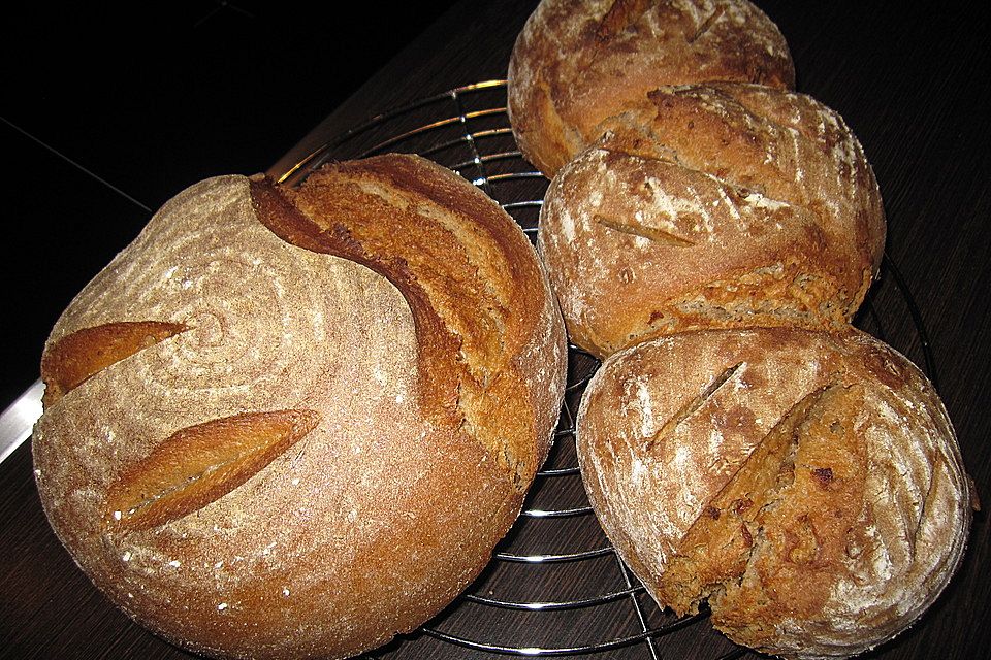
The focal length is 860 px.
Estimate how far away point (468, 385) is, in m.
0.343
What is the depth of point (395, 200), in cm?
37.5
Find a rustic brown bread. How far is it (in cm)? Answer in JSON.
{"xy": [711, 219], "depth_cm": 35.5}
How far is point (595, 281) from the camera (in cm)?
37.5
